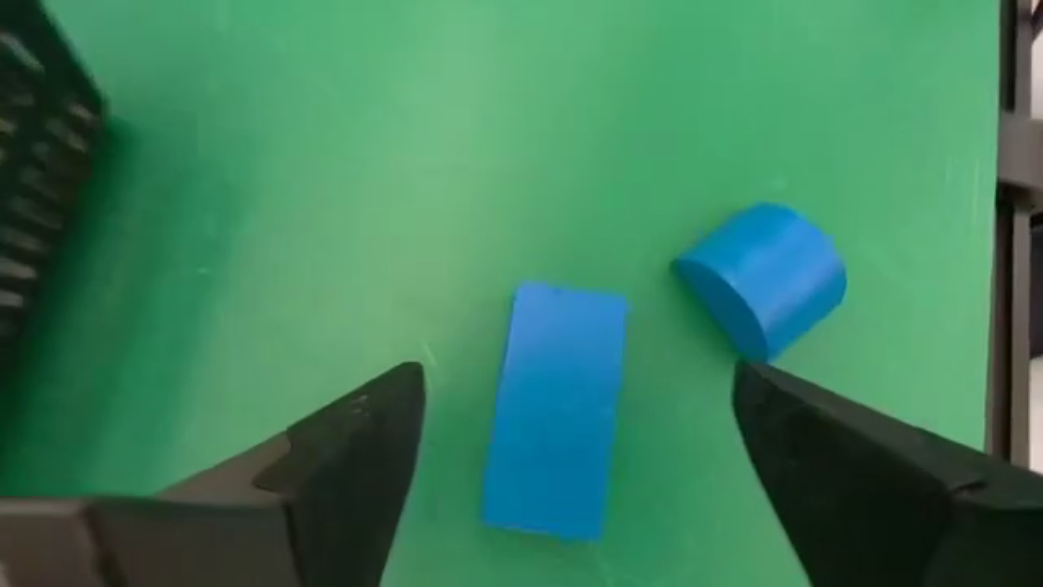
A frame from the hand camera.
Q1. For the blue cylinder, is its width over 2 centimetres? Answer yes or no.
A1. Yes.

Q2. Camera distance of the blue cylinder?
A2. Looking through the camera, the blue cylinder is about 13.2 centimetres away.

